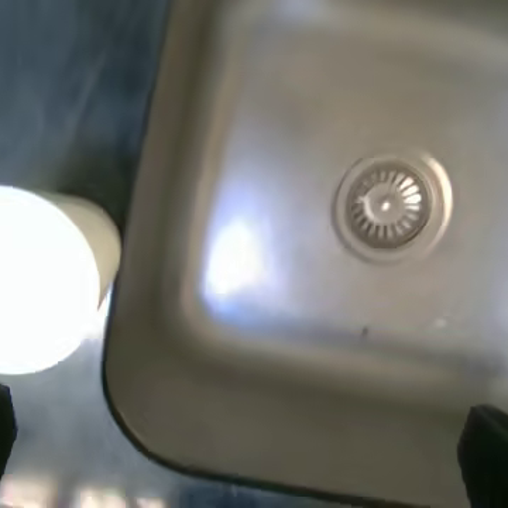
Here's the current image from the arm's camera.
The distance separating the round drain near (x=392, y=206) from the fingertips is 22.4 cm.
